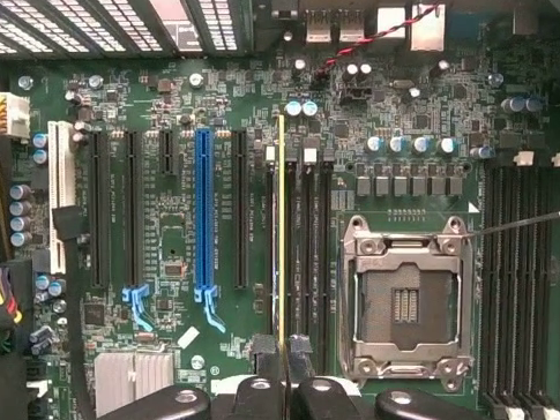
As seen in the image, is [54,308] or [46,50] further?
[54,308]

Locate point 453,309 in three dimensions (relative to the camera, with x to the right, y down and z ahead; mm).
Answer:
(101, 58, 270)

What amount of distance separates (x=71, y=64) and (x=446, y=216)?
0.237 metres

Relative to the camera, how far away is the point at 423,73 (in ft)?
0.871

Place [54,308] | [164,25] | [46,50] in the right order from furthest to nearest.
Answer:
[54,308]
[46,50]
[164,25]

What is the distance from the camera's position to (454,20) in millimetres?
256

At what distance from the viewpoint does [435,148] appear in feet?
0.877

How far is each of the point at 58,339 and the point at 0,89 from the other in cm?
15.3

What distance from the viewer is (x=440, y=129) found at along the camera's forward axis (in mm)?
267

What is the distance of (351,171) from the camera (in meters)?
0.267

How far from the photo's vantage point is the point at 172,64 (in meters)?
0.262

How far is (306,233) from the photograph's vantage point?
10.47 inches

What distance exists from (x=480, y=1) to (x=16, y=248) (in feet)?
0.961

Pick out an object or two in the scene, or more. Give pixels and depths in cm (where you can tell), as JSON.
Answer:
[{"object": "ram", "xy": [283, 226]}, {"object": "motherboard", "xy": [163, 260], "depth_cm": 26.6}, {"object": "open CPU socket", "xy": [403, 302], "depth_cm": 26.8}]

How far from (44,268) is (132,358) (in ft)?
0.244

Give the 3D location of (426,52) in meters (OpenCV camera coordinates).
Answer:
(0.076, -0.082, 0.240)

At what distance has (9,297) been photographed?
223 millimetres
